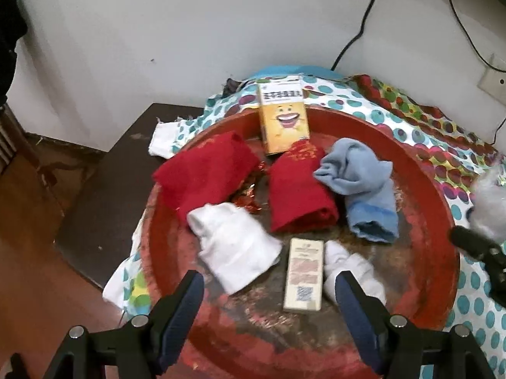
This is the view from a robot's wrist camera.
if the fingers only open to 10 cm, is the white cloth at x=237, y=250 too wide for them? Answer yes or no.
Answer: no
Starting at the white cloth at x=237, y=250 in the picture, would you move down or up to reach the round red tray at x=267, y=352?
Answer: down
